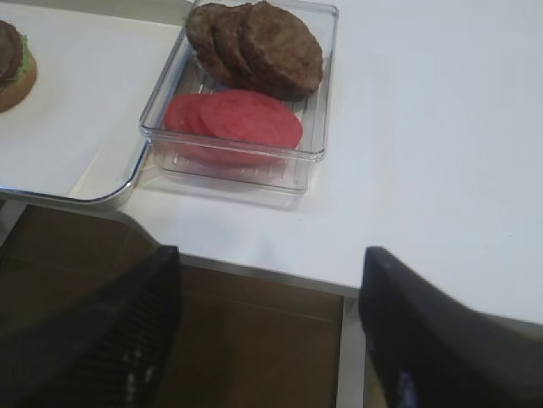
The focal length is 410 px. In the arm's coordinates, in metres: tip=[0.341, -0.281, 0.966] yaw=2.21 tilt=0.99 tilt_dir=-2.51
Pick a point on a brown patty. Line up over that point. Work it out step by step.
Brown patty: pixel (280, 47)
Going straight down, the gripper lands at: (267, 380)
Error right in the image ~ 0.008 m
Error up in the image ~ 0.263 m
Image right, in the arm's axes = (cos(yaw), sin(yaw)) = (cos(2.21), sin(2.21)) = (-0.597, 0.803)
Image up, in the arm's axes = (-sin(yaw), cos(yaw)) = (-0.803, -0.597)
Move = error right * image right + error up * image up = 0.008 * (-0.597, 0.803) + 0.263 * (-0.803, -0.597) = (-0.216, -0.151) m
Target = tip + move = (0.341, -0.281) + (-0.216, -0.151) = (0.125, -0.432) m
Length of the move = sqrt((-0.216)**2 + (-0.151)**2) = 0.264 m
Lined up before the move (within 0.02 m)? 0.264 >= 0.02, so no
